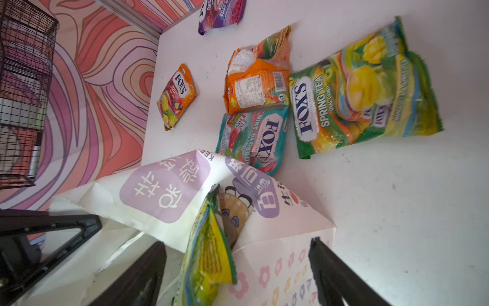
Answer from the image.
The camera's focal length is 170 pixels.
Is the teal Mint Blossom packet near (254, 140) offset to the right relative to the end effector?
yes
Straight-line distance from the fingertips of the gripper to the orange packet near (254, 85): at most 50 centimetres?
yes
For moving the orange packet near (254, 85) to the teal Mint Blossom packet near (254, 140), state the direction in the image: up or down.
down
